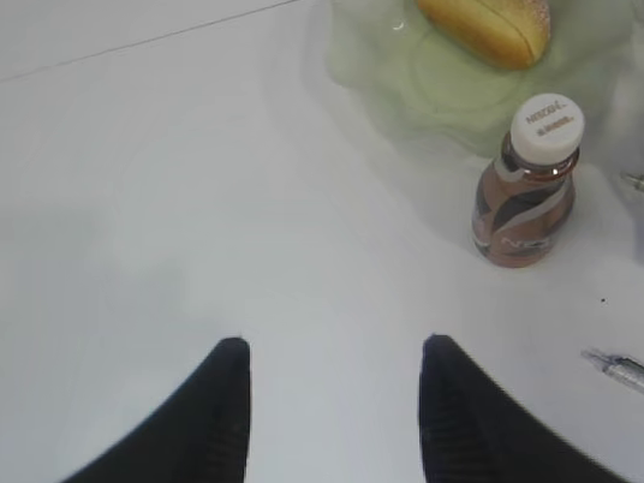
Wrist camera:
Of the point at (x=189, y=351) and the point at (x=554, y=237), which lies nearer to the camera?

The point at (x=554, y=237), I think.

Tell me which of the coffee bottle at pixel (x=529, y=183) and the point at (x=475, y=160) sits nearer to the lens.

The coffee bottle at pixel (x=529, y=183).

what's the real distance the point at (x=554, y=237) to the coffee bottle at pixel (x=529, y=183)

The distance is about 75 millimetres.

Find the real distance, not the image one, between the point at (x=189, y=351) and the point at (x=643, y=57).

My estimate is 414 millimetres.

